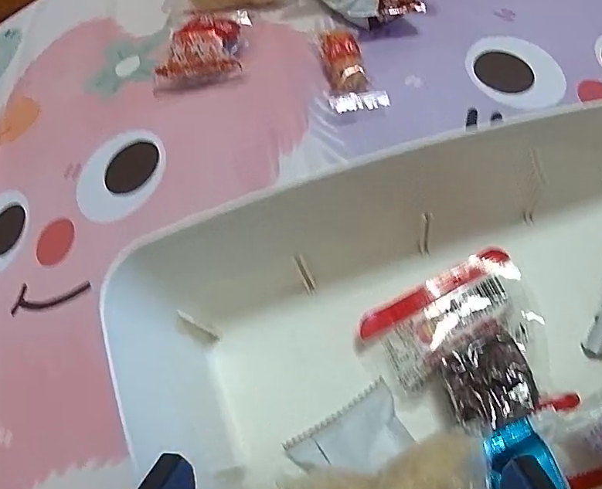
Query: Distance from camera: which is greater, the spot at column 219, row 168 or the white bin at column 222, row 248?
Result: spot at column 219, row 168
